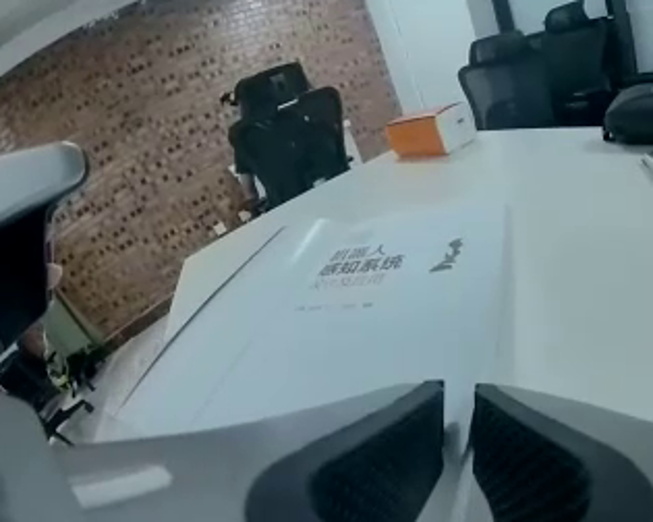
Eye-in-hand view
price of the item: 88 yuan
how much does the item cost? the item costs 88 yuan.
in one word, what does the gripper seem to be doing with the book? grasping
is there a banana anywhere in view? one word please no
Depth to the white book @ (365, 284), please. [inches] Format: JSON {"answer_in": 9.5}
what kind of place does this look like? an office with a brick wall
